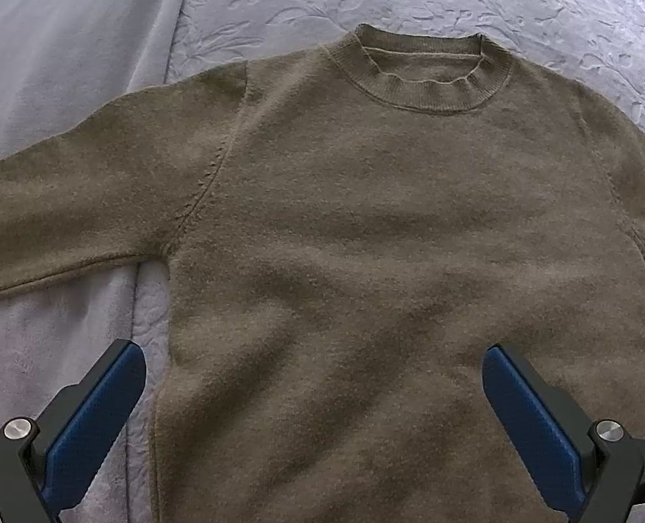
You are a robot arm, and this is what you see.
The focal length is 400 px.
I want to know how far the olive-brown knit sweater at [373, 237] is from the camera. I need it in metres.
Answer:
0.289 metres
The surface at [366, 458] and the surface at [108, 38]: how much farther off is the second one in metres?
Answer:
0.075 metres
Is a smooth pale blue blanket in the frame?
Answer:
Yes
